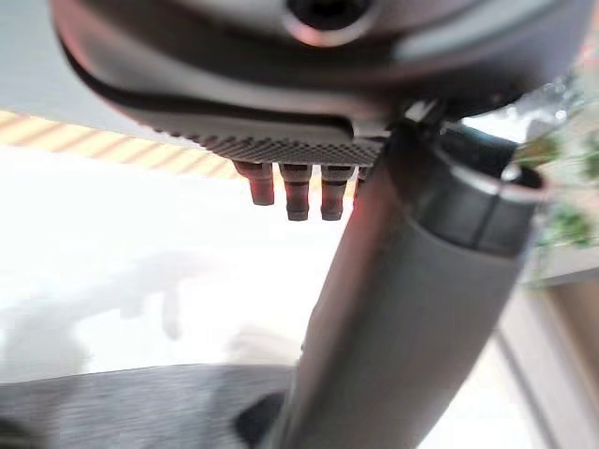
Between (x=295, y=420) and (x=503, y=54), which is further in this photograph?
(x=295, y=420)

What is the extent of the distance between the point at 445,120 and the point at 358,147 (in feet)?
0.068

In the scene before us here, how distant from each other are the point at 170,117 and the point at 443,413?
89mm

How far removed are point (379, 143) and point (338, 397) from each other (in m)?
0.058

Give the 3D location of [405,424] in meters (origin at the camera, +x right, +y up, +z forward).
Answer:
(0.020, -0.041, 0.062)

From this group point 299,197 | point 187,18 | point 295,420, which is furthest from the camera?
point 299,197

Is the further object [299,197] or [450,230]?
[299,197]

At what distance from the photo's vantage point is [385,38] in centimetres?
4.4

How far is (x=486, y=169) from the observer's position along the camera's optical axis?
0.152 ft

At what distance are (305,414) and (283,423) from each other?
1.1 centimetres

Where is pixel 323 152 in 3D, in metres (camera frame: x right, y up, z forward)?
(0.002, 0.021, 0.072)

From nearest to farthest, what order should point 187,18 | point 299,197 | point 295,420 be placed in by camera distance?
point 187,18 < point 295,420 < point 299,197

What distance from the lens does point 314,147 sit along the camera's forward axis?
6.9 cm

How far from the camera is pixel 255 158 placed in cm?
8.2

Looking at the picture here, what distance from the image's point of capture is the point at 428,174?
4.8 centimetres

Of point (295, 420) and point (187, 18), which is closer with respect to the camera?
point (187, 18)

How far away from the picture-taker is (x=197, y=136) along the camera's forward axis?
2.64 inches

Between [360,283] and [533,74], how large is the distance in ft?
0.156

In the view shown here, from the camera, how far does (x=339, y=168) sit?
109 millimetres

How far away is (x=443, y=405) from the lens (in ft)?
0.201

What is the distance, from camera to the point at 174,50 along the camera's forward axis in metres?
0.047

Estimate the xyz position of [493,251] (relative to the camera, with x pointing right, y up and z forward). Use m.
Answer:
(0.030, -0.003, 0.048)
